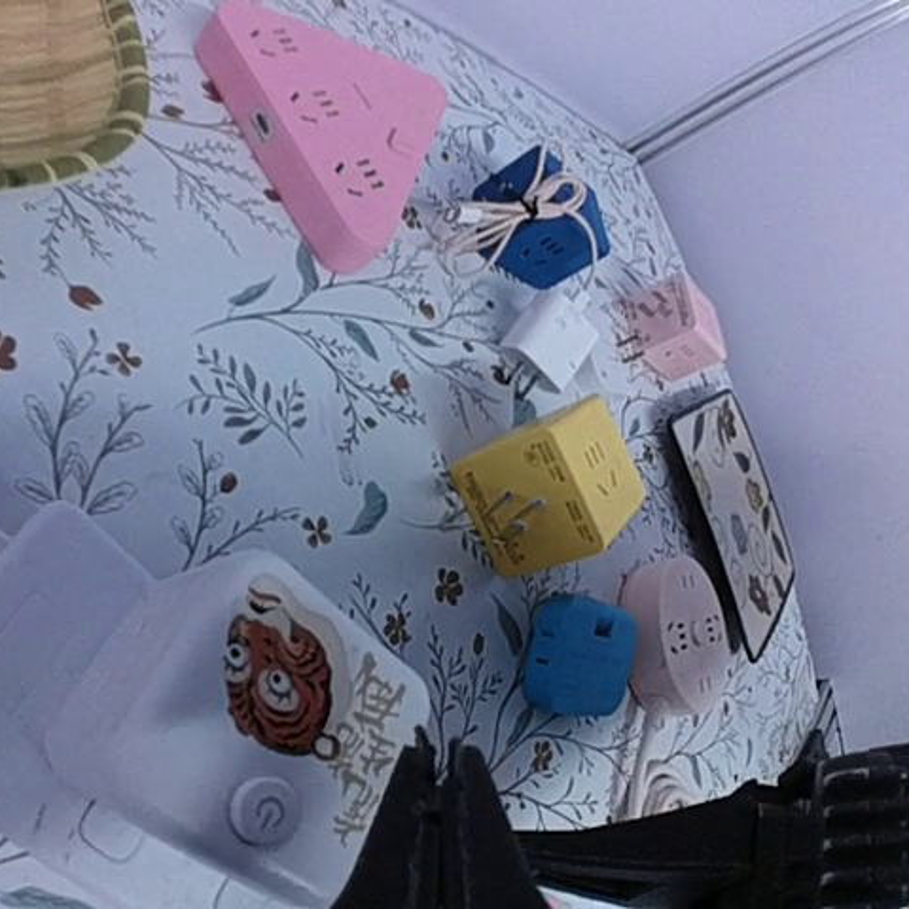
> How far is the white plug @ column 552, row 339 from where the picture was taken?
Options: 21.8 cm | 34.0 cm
34.0 cm
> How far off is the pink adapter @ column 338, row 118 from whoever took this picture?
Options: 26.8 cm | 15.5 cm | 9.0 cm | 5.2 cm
26.8 cm
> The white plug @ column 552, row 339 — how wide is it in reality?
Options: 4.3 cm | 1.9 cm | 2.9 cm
4.3 cm
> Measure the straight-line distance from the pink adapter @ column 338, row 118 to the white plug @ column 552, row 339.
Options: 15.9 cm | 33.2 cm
15.9 cm
